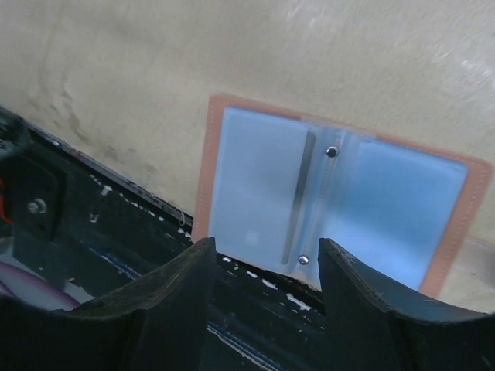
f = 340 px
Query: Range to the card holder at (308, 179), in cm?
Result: 19.4
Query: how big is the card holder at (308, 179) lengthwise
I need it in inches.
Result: 6.3
